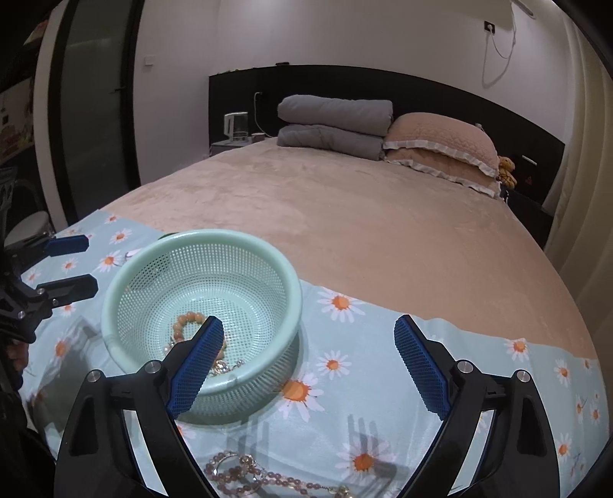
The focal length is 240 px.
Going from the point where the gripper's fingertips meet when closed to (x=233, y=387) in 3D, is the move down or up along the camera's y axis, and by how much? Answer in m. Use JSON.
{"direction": "down", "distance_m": 0.058}

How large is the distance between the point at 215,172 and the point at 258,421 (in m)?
0.797

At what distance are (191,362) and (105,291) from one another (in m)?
0.347

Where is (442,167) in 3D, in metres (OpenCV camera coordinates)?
(0.717, -0.460, 1.026)

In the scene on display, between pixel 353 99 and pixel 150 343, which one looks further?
pixel 353 99

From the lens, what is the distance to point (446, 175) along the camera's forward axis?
1023mm

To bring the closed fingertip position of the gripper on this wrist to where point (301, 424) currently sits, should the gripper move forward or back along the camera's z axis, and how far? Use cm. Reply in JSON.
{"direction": "forward", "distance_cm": 5.2}

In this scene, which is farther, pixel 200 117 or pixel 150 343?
pixel 200 117

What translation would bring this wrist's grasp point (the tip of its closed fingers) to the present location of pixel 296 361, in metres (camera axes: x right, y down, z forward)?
(-0.011, 0.080, 0.112)

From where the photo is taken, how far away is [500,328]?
0.266m

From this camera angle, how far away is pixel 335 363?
241 mm

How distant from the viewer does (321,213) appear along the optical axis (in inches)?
20.50

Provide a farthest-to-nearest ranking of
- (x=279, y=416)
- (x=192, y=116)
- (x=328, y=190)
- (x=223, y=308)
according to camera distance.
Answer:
(x=192, y=116)
(x=328, y=190)
(x=223, y=308)
(x=279, y=416)

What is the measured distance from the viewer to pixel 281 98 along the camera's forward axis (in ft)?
4.933

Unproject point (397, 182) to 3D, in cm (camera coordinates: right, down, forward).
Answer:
(35.0, -27.6, 81.8)

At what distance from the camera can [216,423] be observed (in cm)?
17.1

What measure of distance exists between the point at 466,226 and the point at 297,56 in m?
1.702

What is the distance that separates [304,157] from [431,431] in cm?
106.9

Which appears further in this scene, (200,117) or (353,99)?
(200,117)

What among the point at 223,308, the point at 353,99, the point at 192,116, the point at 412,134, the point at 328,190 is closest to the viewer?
the point at 223,308

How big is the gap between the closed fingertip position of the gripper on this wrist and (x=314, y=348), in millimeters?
144

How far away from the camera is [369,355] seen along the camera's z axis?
0.813 feet

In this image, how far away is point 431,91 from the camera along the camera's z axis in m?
1.083

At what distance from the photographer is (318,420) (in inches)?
7.31

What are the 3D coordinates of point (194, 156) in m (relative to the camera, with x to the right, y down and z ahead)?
(-1.047, -0.926, 1.895)

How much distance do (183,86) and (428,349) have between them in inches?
89.90

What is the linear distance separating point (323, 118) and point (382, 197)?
2.402 feet
